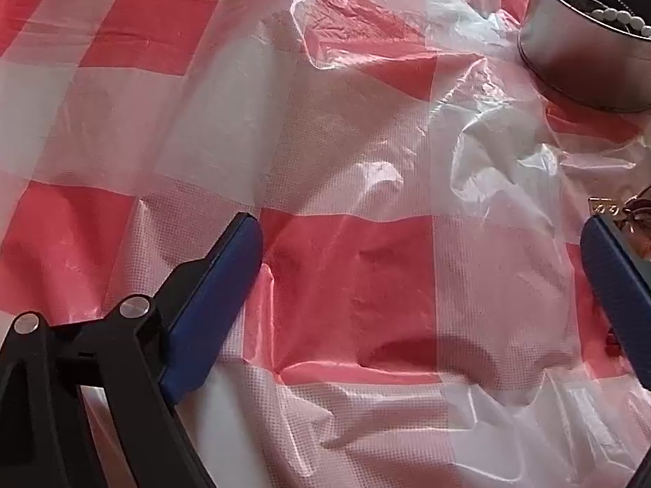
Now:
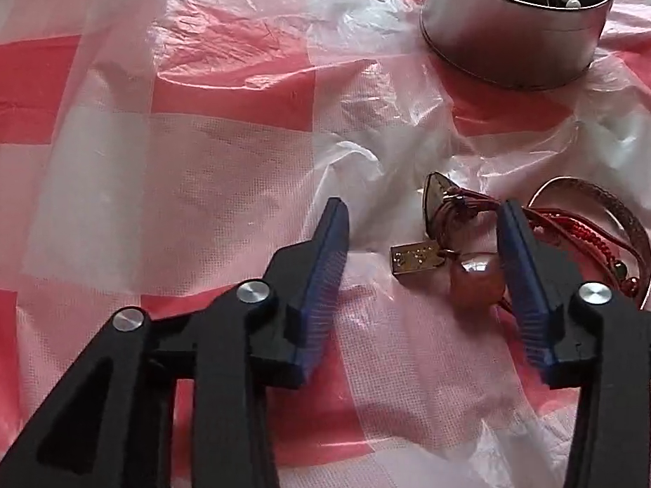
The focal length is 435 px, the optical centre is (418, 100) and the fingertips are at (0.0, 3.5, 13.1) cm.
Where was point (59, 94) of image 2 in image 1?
[197, 37]
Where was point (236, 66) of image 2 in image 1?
[368, 41]
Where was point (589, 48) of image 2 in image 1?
out of view
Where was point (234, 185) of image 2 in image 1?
[362, 131]
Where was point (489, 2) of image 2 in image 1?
[584, 26]
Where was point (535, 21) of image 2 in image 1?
[621, 47]
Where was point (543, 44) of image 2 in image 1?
[625, 71]
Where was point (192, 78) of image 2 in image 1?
[331, 43]
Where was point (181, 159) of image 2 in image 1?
[317, 103]
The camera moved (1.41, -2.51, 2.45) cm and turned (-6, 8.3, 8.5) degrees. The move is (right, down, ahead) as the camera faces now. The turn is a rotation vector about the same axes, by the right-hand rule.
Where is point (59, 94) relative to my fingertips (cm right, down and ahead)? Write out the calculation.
Same point in image 1: (197, 37)
Lens distortion: large, but it mostly cancels out here
Corrected for the turn = (197, 37) rotated by (6, -8.3, -8.5) degrees = (94, 24)
Disparity in y = 24 - 94 = -70 px
Pixels from centre = 24 - 100 = -76 px
Depth = (focal length · move down - pixels from centre · move ahead) / disparity = (435 · (-2.51) - (-76) · 2.45) / (-70) = (-1091.85 - (-186.2)) / (-70) = -905.65 / (-70) = 12.9 cm
Right of the camera ≈ -14.3 cm
Down from the camera ≈ -0.2 cm
Offset = (right, down, depth) - fingertips = (-14.3, -0.2, 12.9) - (0.0, 3.5, 13.1) = (-14.3, -3.7, -0.2) cm
Would closing now pinch that exact spot? no
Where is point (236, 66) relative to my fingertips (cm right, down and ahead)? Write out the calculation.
Same point in image 1: (368, 41)
Lens distortion: small
Corrected for the turn = (368, 41) rotated by (6, -8.3, -8.5) degrees = (289, 5)
Disparity in y = 5 - 66 = -61 px
Pixels from centre = 5 - 100 = -95 px
Depth = (focal length · move down - pixels from centre · move ahead) / disparity = (435 · (-2.51) - (-95) · 2.45) / (-61) = (-1091.85 - (-232.75)) / (-61) = -859.1 / (-61) = 14.1 cm
Right of the camera ≈ -6.3 cm
Down from the camera ≈ -1.2 cm
Offset = (right, down, depth) - fingertips = (-6.3, -1.2, 14.1) - (0.0, 3.5, 13.1) = (-6.3, -4.7, 1.0) cm
Would closing now pinch that exact spot? no
